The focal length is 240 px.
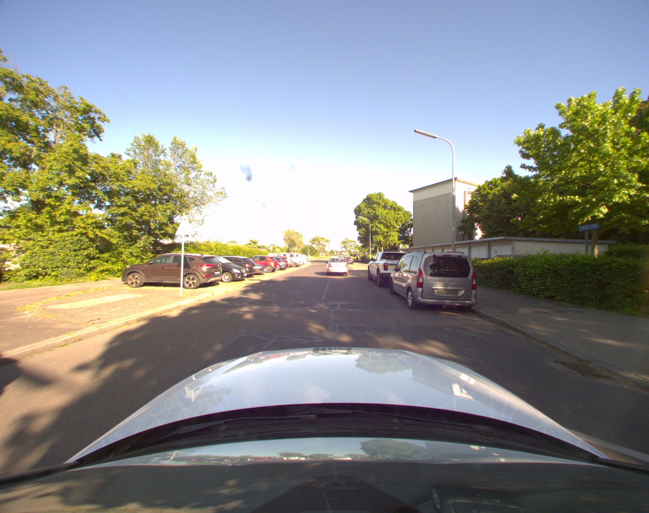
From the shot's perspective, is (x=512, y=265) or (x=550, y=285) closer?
(x=550, y=285)

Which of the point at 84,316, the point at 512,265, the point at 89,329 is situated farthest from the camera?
the point at 512,265

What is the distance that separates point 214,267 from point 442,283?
10.2 metres

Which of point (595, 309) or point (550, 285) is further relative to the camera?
point (550, 285)

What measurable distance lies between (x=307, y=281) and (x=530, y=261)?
10.7 meters

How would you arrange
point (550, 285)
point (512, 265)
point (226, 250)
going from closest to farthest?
point (550, 285), point (512, 265), point (226, 250)

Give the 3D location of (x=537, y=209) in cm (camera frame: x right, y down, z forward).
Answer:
(927, -200, 1080)

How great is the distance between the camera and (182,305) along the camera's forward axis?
7.74 metres

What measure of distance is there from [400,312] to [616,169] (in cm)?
782

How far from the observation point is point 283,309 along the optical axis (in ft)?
23.6

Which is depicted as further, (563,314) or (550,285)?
(550,285)

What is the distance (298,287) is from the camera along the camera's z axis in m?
12.1

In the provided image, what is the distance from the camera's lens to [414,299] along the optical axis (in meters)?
7.17

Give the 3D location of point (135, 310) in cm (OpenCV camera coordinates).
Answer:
(-531, 151, 666)

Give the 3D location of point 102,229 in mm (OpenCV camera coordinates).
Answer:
(-11702, -1321, 12536)

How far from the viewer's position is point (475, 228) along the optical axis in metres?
43.7

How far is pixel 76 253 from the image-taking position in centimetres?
1182

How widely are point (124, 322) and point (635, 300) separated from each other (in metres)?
12.3

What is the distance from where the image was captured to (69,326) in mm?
5055

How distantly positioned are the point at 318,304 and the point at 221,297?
156 inches

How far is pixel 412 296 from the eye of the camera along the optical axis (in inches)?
285

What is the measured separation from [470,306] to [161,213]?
19050 millimetres

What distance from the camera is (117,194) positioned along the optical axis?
48.3 feet
